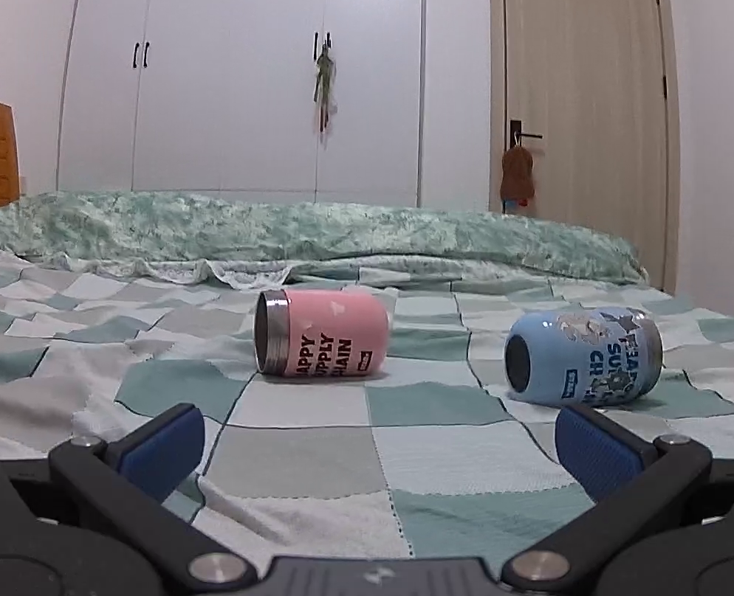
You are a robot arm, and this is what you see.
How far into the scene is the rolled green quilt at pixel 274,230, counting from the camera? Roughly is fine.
Approx. 1192 mm.

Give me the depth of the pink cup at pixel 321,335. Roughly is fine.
Approx. 479 mm.

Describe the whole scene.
Two cup-like containers, one pink and one blue, lie on their sides on a checked cloth that looks like a bedspread. Behind them is a green patterned quilt, with white cupboard doors and a light wooden door at the back. The dark jaws of a gripper with blue pads show at the bottom.

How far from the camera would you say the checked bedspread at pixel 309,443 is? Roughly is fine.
Approx. 336 mm.

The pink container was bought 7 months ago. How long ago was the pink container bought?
7 months ago

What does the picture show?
A gripper facing a pink and a blue container lying on a checked bedspread in a bedroom.

